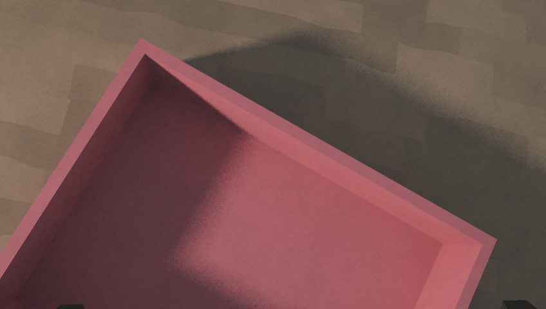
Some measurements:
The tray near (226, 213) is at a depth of 25 centimetres.
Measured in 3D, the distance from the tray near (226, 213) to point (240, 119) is 5 centimetres.
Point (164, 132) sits 25 centimetres from the camera.
